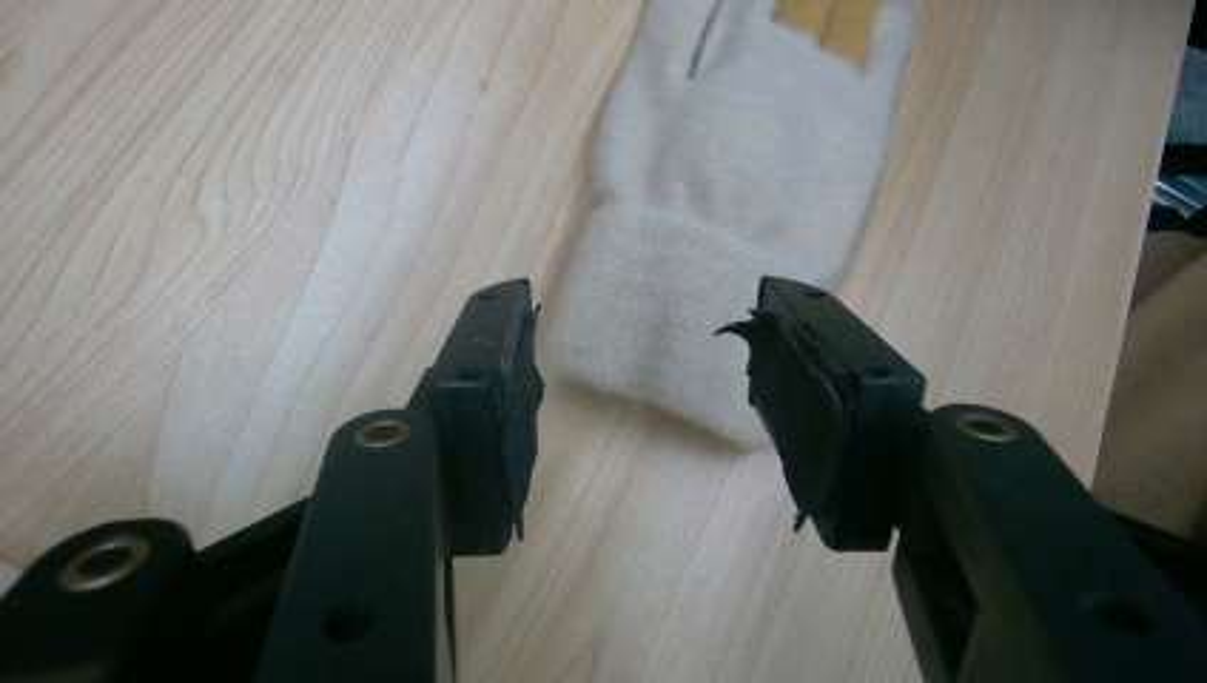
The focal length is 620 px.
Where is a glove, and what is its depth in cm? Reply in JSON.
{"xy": [747, 120], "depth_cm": 18.4}
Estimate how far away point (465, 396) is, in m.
0.08
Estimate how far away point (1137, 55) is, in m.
0.26
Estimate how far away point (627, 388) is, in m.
0.16
